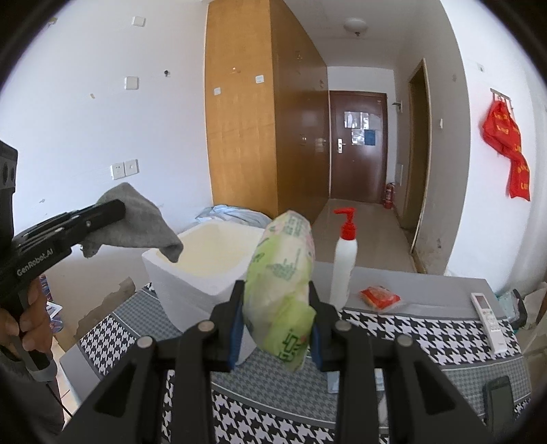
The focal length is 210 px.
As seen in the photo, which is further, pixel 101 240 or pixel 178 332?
pixel 178 332

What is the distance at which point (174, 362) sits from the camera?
64mm

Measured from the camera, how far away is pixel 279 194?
150.0 cm

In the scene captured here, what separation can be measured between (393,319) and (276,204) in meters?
1.243

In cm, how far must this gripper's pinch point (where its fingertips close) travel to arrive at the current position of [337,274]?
25.4

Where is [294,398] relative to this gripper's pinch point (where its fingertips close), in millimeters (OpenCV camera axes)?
(27, 195, 95)

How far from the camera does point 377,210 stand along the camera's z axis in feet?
10.339

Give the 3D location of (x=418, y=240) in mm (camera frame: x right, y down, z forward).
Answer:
(1448, 79, 1734)

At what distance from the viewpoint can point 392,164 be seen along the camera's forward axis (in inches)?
121.99

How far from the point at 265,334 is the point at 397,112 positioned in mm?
3857

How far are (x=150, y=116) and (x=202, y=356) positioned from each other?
54.69 inches

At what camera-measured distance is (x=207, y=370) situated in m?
0.061

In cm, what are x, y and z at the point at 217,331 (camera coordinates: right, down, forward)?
(-2.3, 4.0, 7.7)

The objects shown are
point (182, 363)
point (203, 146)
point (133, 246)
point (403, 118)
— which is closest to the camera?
point (182, 363)

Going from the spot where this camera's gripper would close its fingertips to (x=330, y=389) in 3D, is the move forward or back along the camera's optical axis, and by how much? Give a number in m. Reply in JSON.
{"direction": "forward", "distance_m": 0.098}

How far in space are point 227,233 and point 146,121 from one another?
3.653 ft

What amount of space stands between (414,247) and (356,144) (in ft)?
7.189

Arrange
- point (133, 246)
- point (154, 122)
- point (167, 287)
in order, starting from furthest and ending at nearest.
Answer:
1. point (154, 122)
2. point (167, 287)
3. point (133, 246)

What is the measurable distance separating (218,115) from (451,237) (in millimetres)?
1873

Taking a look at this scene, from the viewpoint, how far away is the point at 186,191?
141.4cm

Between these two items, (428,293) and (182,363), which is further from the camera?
(428,293)

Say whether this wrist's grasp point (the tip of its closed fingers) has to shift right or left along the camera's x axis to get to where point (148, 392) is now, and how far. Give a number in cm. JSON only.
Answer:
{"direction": "left", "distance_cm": 4.2}

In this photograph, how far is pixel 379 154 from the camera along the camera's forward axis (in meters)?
3.131

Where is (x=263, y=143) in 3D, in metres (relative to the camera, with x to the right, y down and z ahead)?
(-0.071, -0.612, 1.345)

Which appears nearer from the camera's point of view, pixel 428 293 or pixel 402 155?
pixel 428 293

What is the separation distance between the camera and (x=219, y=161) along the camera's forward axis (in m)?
1.533

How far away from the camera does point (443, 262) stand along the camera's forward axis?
3.612ft
